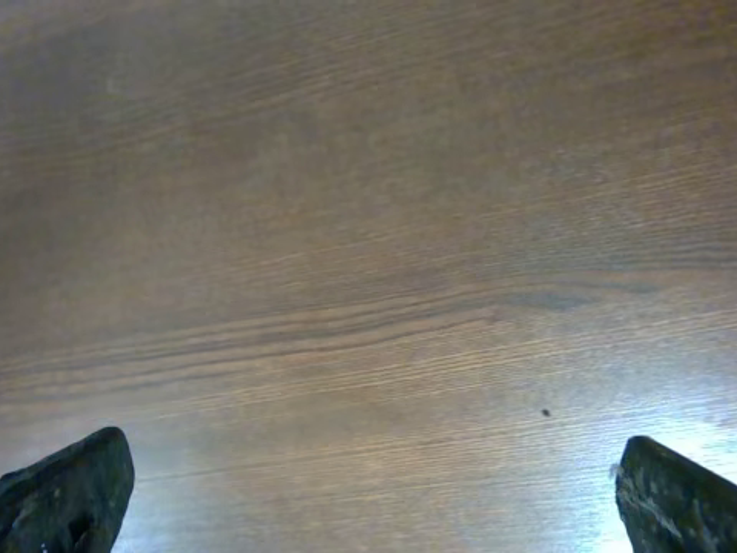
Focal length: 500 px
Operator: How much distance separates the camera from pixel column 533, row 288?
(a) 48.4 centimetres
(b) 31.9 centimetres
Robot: (b) 31.9 centimetres
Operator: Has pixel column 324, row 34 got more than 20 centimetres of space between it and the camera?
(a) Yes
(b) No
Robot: (a) Yes
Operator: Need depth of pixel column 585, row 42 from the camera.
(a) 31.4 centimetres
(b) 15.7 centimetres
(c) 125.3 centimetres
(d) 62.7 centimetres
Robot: (a) 31.4 centimetres
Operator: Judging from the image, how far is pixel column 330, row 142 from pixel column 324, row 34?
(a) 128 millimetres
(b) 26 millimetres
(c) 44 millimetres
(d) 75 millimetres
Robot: (d) 75 millimetres
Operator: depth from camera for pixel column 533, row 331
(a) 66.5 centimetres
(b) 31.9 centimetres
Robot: (b) 31.9 centimetres
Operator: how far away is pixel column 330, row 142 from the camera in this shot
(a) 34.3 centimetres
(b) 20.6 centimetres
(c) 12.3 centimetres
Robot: (a) 34.3 centimetres
